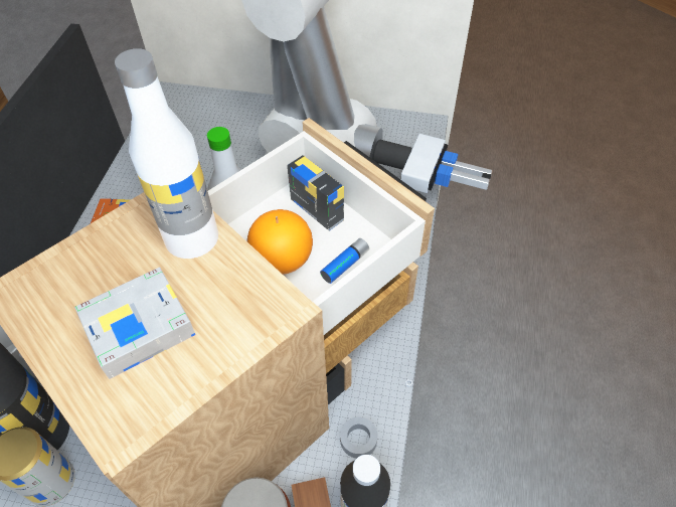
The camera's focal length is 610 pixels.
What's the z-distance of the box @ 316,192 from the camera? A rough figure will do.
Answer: Looks like 77 cm.
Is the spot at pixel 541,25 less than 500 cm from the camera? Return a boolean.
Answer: true
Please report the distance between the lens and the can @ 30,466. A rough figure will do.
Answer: Estimated at 73 cm.
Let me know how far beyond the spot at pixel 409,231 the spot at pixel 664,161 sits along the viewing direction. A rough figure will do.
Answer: Estimated 137 cm.
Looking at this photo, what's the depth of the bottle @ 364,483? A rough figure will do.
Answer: Depth: 66 cm.
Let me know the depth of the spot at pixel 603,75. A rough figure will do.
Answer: It's roughly 238 cm from the lens.
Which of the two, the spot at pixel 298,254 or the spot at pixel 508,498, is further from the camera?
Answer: The more distant is the spot at pixel 508,498.
